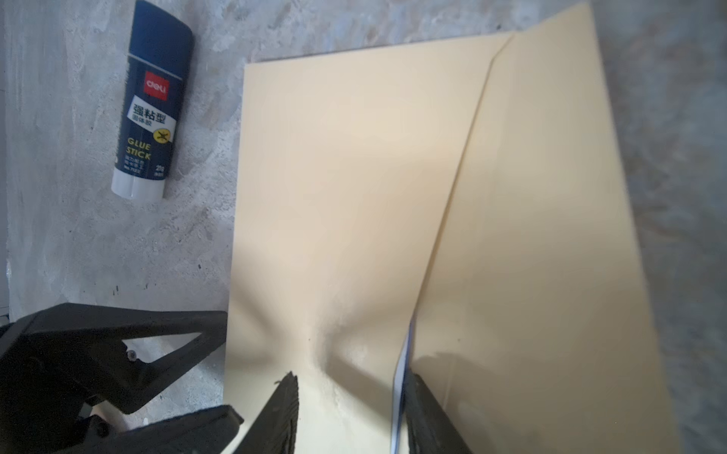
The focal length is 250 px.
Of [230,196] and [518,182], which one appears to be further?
[230,196]

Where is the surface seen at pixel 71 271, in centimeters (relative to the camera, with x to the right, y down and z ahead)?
(-29.0, 2.5, 26.5)

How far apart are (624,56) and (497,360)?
0.084 meters

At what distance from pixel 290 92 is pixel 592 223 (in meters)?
0.117

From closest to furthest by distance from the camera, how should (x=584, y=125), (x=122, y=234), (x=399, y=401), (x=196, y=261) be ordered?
1. (x=584, y=125)
2. (x=399, y=401)
3. (x=196, y=261)
4. (x=122, y=234)

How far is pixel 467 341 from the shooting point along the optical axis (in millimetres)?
85

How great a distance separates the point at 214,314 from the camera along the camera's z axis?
0.448ft

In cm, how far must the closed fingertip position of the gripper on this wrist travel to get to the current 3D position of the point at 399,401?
2.0

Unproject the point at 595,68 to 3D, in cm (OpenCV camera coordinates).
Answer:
(6.4, -4.3, 6.7)

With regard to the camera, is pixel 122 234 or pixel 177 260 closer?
pixel 177 260

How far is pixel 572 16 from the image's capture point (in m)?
0.069

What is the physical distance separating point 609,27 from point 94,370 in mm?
223

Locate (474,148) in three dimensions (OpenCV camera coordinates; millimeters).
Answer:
(39, -28, 79)

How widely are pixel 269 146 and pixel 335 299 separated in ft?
0.241

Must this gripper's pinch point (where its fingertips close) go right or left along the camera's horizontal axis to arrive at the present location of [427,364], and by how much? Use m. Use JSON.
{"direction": "right", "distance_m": 0.029}

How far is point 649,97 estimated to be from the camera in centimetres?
6.4

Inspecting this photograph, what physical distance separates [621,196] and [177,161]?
0.207 m

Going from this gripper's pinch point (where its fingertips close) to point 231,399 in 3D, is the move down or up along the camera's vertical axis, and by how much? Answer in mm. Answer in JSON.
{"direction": "down", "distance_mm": 28}

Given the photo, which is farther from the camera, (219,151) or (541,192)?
(219,151)

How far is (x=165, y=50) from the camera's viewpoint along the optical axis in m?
0.134

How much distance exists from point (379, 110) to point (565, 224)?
68 millimetres

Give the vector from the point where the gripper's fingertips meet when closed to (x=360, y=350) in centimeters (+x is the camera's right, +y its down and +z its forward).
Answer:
(0.5, -1.1, 0.8)

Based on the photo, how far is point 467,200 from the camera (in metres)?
0.081

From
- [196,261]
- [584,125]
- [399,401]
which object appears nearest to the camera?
[584,125]

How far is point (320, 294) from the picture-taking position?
109mm

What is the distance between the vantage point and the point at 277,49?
0.388ft

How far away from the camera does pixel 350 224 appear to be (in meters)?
0.101
